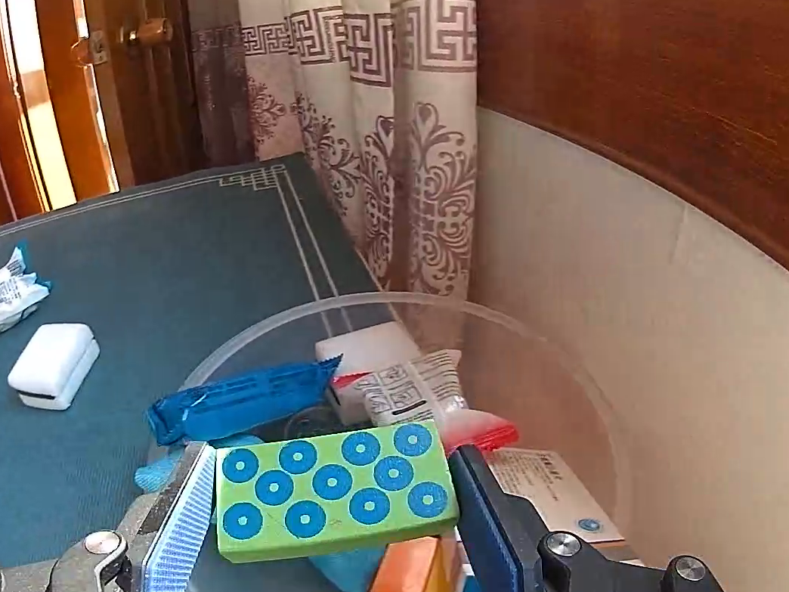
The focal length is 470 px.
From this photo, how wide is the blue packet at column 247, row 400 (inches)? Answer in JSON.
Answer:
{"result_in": 1.0}
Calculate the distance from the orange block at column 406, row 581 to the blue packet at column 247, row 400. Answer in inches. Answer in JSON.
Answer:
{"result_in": 3.9}
